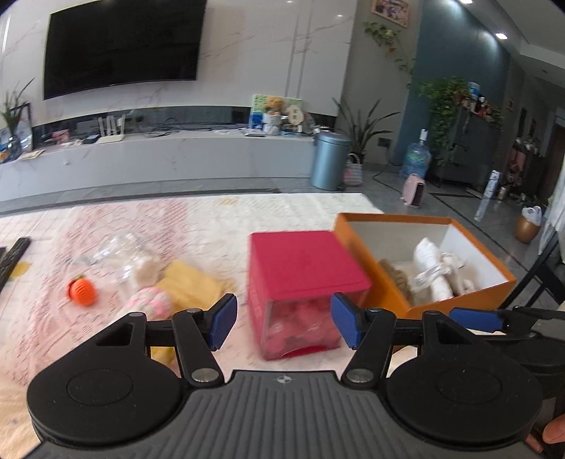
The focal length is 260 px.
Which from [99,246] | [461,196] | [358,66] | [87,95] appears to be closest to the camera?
[99,246]

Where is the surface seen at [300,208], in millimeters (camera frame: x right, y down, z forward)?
(45, -70, 656)

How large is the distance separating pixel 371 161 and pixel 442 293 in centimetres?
228.7

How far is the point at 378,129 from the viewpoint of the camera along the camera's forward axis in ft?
7.226

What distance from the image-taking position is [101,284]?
1.139 feet

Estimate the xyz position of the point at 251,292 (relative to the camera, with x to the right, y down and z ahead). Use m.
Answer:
(-0.040, 0.071, 0.330)

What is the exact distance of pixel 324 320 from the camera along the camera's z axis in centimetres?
28.0

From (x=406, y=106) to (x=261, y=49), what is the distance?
1467mm

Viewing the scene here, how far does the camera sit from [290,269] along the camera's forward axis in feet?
0.910

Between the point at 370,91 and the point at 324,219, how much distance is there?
193.8 cm

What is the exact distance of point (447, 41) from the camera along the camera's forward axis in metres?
1.764

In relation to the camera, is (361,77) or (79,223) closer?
(79,223)

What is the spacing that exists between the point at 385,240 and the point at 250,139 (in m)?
1.445

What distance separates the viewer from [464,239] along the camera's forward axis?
0.443 metres

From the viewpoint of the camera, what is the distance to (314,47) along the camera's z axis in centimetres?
161.5

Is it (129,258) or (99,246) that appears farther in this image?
(99,246)

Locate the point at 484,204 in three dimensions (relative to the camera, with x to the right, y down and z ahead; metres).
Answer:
(2.292, -0.363, 2.318)

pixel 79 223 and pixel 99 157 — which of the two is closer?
pixel 79 223

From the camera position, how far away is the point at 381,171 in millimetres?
2434

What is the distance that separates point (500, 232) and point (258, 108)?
2.351m

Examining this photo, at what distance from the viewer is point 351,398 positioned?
5.3 cm

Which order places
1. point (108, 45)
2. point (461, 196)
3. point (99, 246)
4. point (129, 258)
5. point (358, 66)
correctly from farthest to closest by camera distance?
1. point (461, 196)
2. point (358, 66)
3. point (108, 45)
4. point (99, 246)
5. point (129, 258)

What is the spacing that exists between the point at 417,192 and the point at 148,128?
6.650ft
